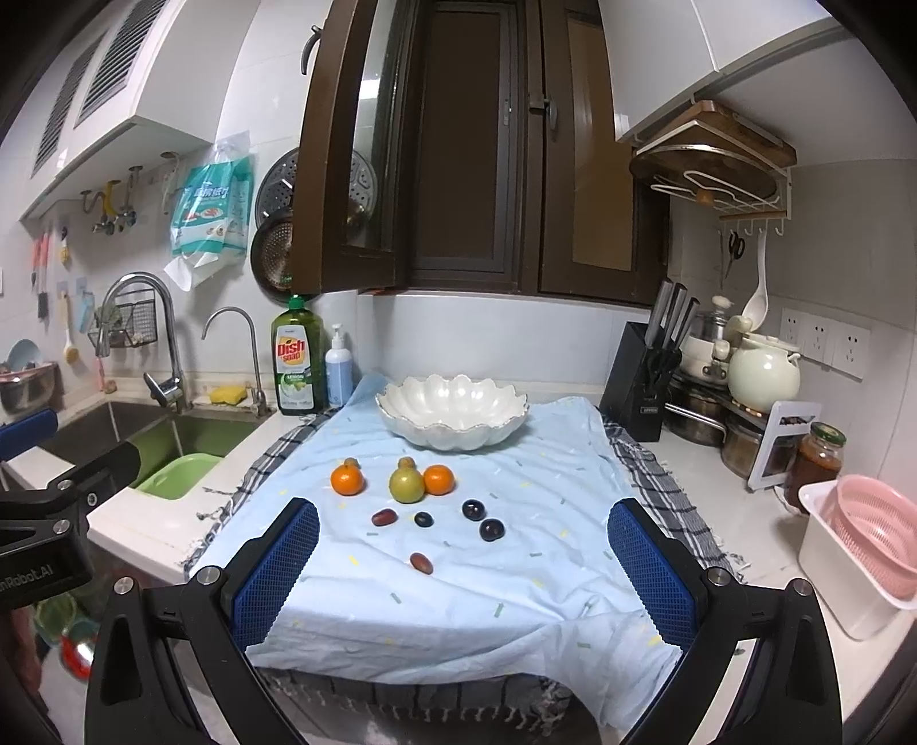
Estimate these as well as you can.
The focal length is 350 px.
[request] The knife block at 631,402 is fixed in place; which horizontal direction should the white scalloped bowl at 434,412 be shifted to reach it?
[reply] right
[request] I need the image direction: is the light blue cloth at 539,601 up or down from the green-yellow fruit at 406,485 in this shot?
[reply] down
[request] Suppose the fingers open to 30 millimetres. Is the green-yellow fruit at 406,485 too wide to slip between them?
[reply] yes
[request] What horizontal direction, left or right, takes the knife block at 631,402 to the green-yellow fruit at 406,485 in this picture?
[reply] left
[request] i need to know: does the light blue cloth at 539,601 go farther from the camera or closer to the camera when it's moved to the green-yellow fruit at 406,485?
[reply] farther
[request] Camera-relative depth: does the green-yellow fruit at 406,485 move closer or farther to get to the white scalloped bowl at 434,412?
[reply] farther
